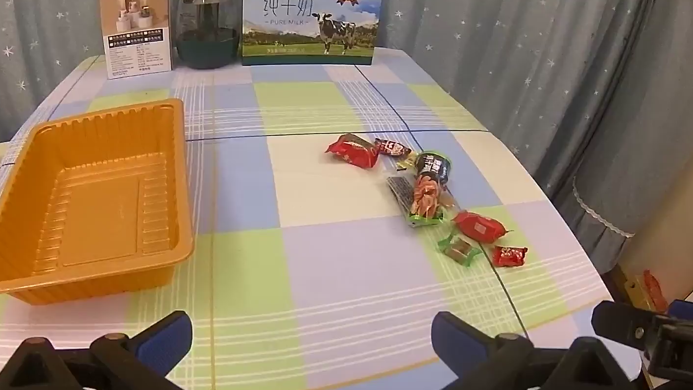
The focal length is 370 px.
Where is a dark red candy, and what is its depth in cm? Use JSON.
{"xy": [505, 257], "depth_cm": 36.2}
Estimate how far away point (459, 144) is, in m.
0.537
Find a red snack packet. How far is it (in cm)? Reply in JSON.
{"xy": [352, 149], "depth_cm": 45.6}
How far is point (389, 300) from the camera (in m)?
0.330
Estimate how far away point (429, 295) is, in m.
0.338
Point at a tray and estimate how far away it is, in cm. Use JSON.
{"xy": [91, 215], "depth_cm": 36.6}
